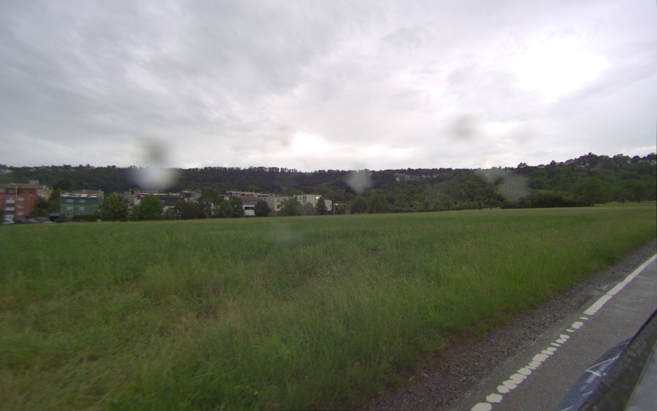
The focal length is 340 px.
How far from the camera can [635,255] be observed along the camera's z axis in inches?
401

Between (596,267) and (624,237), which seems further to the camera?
(624,237)

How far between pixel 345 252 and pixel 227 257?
2.60 meters

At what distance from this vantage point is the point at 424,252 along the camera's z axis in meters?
7.88

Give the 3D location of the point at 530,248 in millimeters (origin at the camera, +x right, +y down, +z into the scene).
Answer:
(4791, 1047, 7875)

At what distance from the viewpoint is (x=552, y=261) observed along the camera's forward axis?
7543 mm

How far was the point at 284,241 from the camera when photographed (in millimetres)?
8976

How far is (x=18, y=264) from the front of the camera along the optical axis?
570 centimetres

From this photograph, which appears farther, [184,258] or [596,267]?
[596,267]

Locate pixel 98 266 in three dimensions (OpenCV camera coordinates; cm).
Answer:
(-371, 103, 559)

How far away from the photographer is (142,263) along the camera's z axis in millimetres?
6243

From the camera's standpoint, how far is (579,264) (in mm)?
7525

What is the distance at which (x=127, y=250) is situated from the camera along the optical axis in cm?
748

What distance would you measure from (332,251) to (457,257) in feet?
9.48

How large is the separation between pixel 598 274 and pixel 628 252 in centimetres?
442

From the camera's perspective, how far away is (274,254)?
7.13 metres

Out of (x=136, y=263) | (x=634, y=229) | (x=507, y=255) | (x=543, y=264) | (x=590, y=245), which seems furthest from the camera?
(x=634, y=229)

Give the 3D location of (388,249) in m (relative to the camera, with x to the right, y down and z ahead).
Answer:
(1.62, 1.16, 8.61)

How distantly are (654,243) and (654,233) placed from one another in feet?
9.98

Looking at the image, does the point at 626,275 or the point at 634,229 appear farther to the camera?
the point at 634,229

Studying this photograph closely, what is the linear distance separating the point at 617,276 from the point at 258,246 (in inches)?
312

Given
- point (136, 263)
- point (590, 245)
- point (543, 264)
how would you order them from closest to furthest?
point (136, 263), point (543, 264), point (590, 245)

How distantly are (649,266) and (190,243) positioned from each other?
11.4 m
